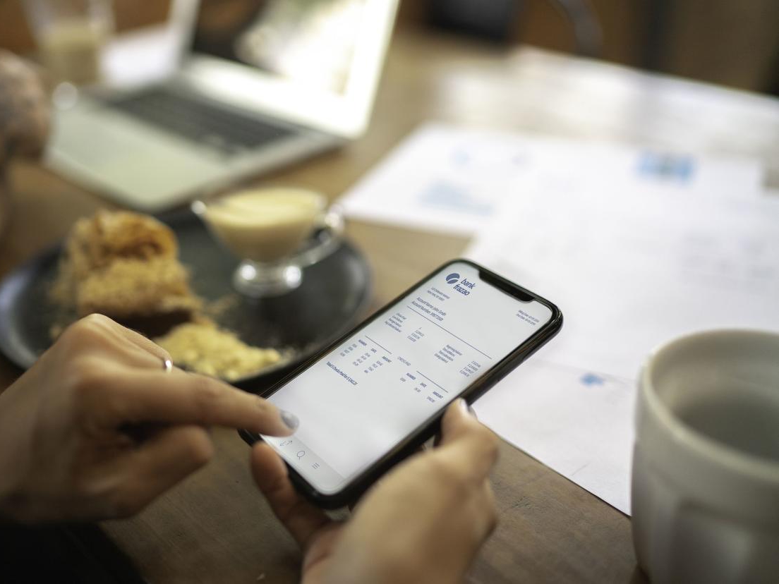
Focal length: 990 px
In camera coordinates, the blurred beverage glass at 272,235 has a depth of fifty-nine centimetres.
The distance between the lens and the dark round plate is sixty-two centimetres.
The distance between the lens and the laptop keyboard is eighty-four centimetres.
